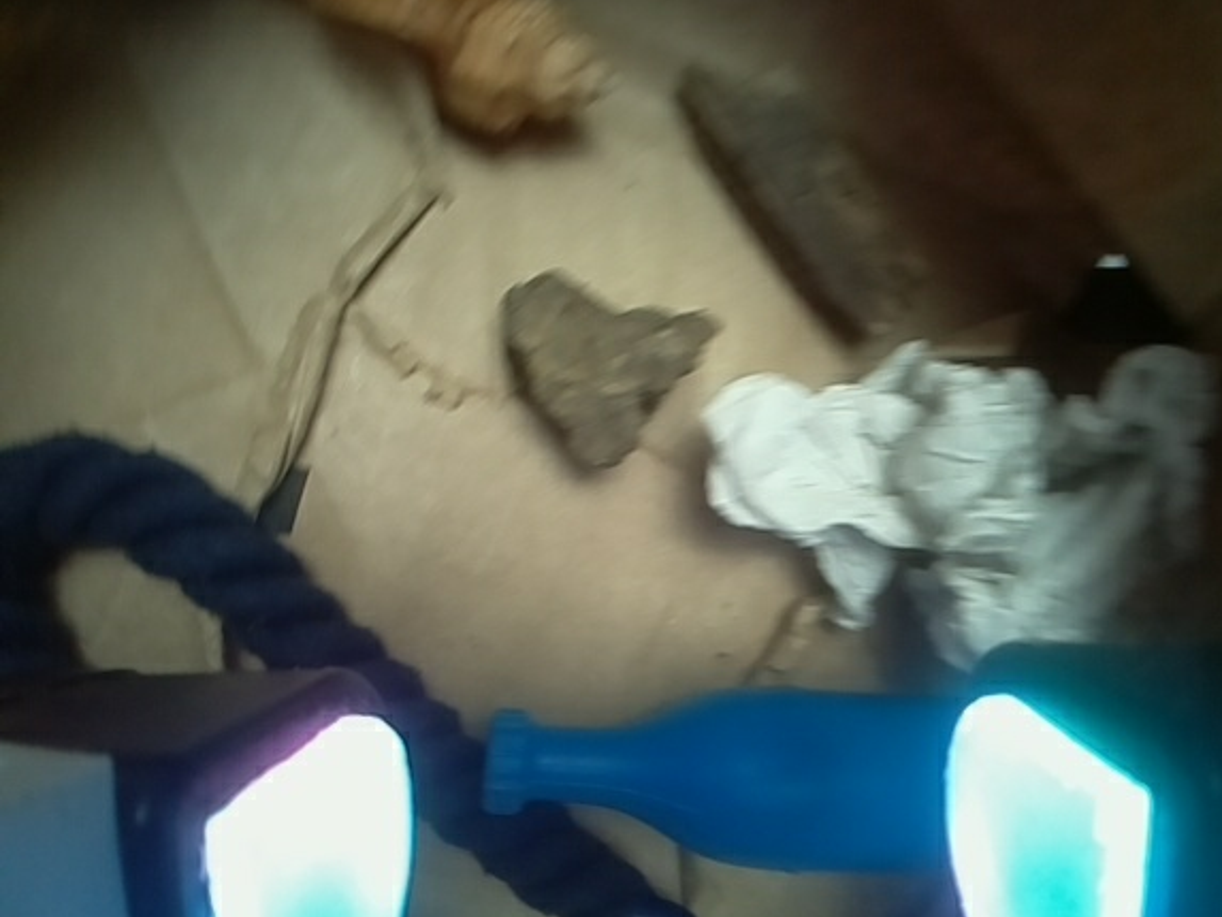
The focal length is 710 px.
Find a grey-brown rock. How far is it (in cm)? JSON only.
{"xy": [596, 365], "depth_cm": 12.2}
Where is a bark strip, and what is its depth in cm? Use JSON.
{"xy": [802, 158], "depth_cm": 14.4}
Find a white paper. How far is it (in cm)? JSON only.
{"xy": [939, 478], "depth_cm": 12.1}
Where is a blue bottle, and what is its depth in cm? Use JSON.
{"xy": [747, 781], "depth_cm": 12.0}
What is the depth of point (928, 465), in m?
0.122
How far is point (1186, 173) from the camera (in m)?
0.095
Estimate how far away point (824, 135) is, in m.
0.146
